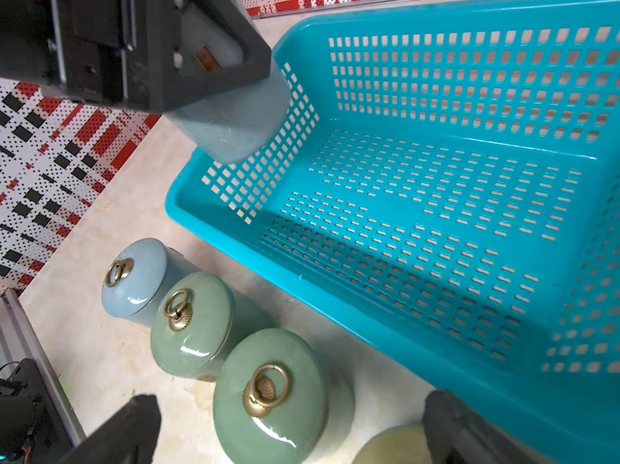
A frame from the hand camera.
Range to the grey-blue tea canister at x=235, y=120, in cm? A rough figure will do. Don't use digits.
eighteen centimetres
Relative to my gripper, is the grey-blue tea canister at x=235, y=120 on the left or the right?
left
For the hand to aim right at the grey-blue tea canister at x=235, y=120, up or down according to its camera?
up
